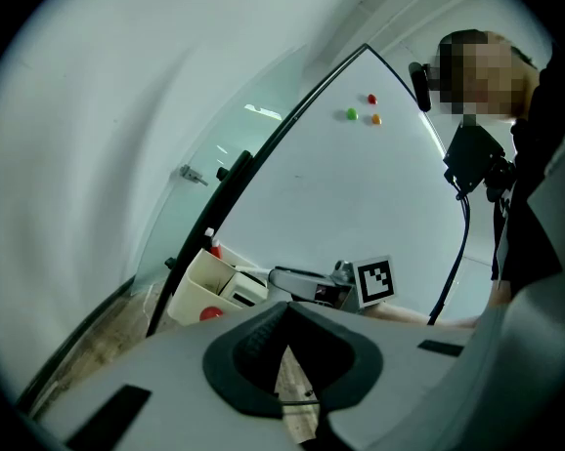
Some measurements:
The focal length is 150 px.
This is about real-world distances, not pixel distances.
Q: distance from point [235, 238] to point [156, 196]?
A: 30.2 inches
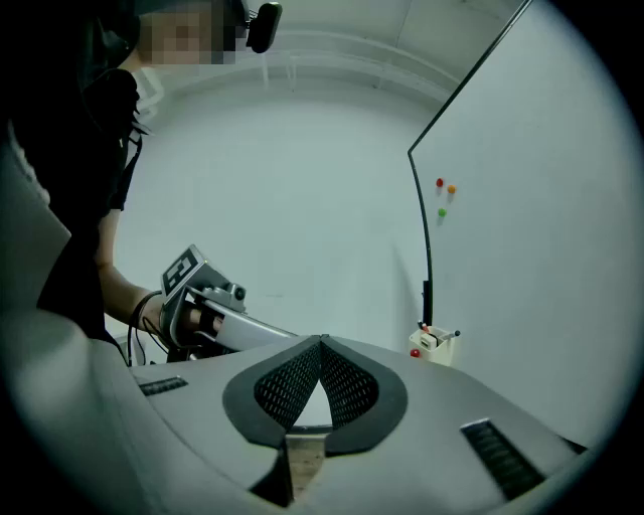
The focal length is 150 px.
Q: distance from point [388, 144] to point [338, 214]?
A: 32.7 inches
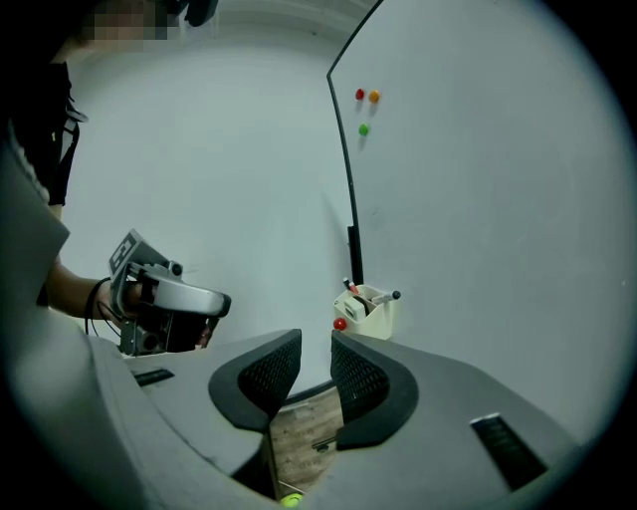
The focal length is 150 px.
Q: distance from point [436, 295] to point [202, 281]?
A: 33.3 inches
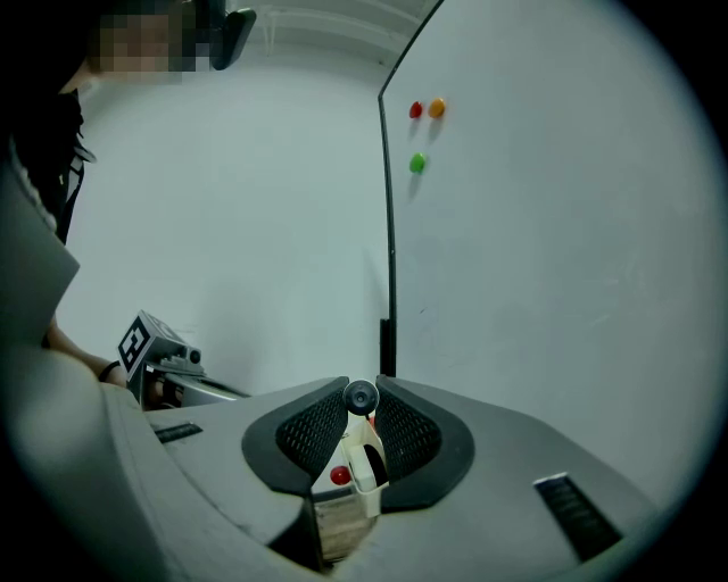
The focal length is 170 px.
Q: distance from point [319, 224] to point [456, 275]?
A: 24.2 inches
